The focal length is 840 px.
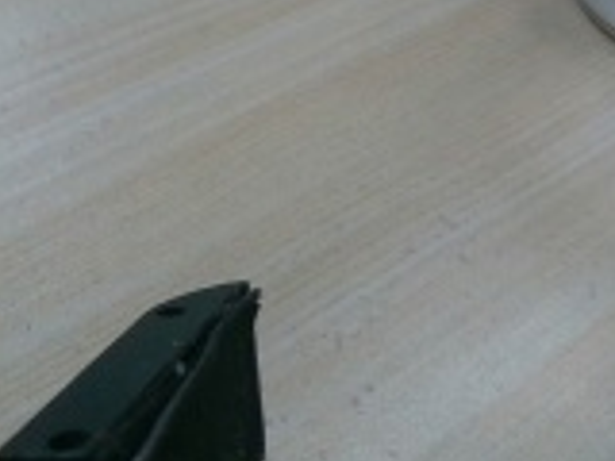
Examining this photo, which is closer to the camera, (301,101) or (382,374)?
(382,374)

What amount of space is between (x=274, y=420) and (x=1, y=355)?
4.8 cm

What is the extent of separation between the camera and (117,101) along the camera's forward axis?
187mm

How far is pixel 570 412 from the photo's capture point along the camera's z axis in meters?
0.132

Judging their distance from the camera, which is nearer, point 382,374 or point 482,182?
point 382,374

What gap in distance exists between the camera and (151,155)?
0.177m

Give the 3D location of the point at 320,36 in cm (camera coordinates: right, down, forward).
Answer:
(0.4, -4.3, 19.2)

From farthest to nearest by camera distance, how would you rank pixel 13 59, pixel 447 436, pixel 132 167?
pixel 13 59
pixel 132 167
pixel 447 436

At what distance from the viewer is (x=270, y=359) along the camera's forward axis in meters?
0.147

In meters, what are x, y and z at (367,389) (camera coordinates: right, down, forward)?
(0.010, 0.027, 0.140)

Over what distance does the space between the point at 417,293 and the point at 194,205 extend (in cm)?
4.7

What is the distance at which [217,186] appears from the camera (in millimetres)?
170

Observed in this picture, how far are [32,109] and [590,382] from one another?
12.6 cm

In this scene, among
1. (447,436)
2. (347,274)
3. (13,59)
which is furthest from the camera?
(13,59)

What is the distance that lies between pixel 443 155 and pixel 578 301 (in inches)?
1.65

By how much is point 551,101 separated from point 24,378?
11.2 cm

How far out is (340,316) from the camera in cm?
14.9

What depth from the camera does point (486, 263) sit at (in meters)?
0.151

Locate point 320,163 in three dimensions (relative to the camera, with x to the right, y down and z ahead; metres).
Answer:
(0.003, -0.013, 0.171)

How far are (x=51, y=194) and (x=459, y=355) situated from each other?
0.085m

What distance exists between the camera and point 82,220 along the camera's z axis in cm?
16.9

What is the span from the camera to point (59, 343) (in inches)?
6.05

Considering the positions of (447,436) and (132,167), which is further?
(132,167)
